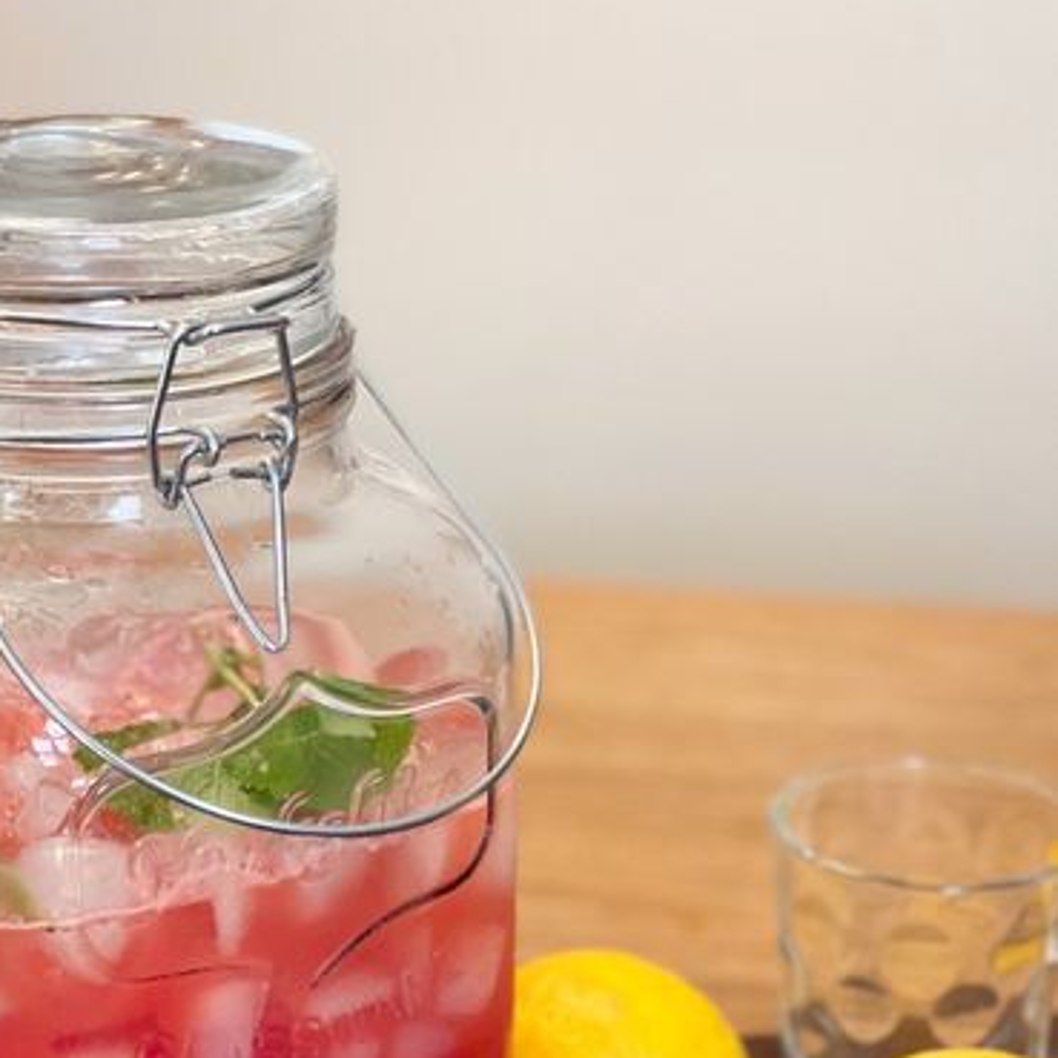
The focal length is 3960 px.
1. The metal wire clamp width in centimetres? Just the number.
2.8
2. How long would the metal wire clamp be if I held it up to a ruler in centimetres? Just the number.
6.4
